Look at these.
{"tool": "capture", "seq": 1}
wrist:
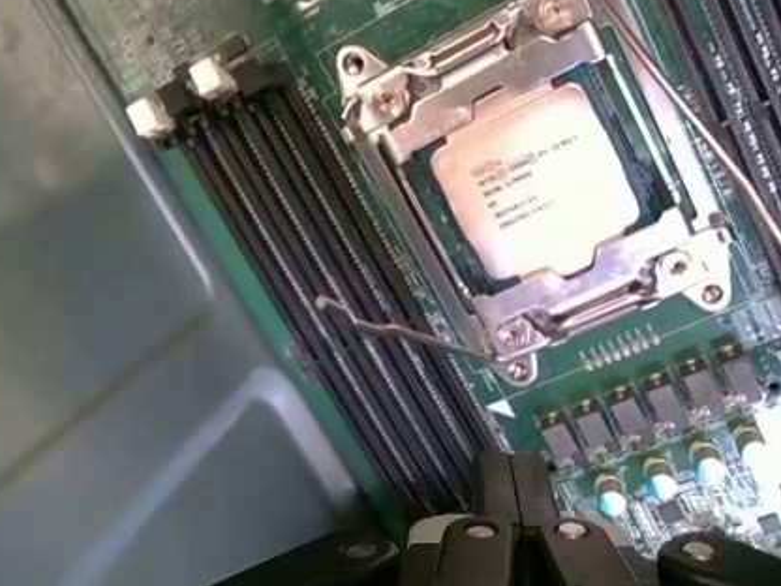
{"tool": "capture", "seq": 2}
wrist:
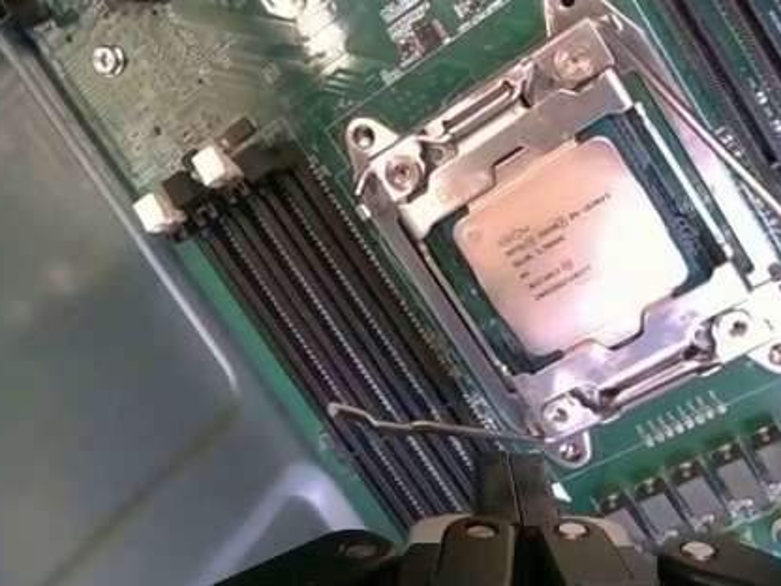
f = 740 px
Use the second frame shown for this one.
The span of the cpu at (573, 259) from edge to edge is 1.7 in.
